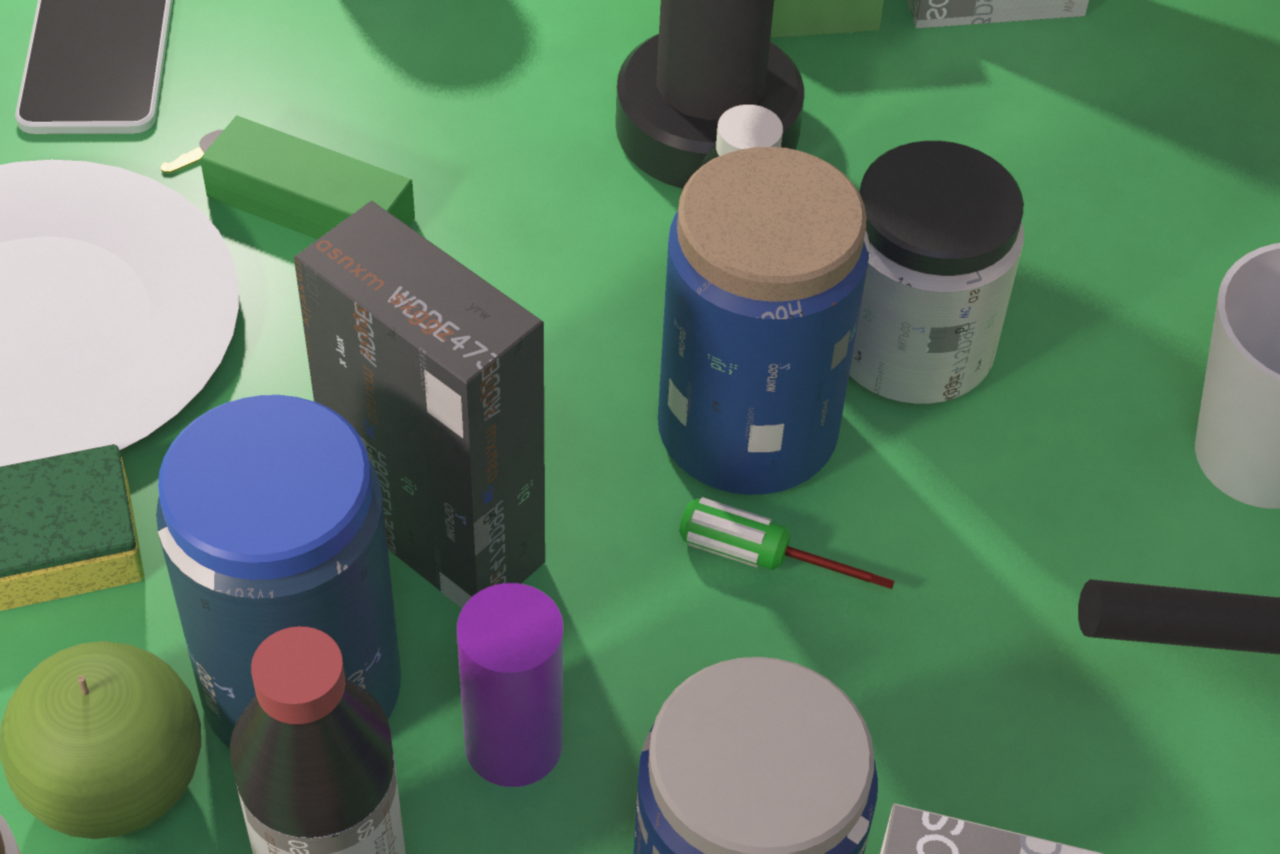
* **range to the screwdriver at x=753, y=540:** 93.3 cm
* **true distance the screwdriver at x=753, y=540 to the jar at x=756, y=765:** 17.1 cm
* **distance between point x=159, y=321 and point x=661, y=426:** 24.6 cm
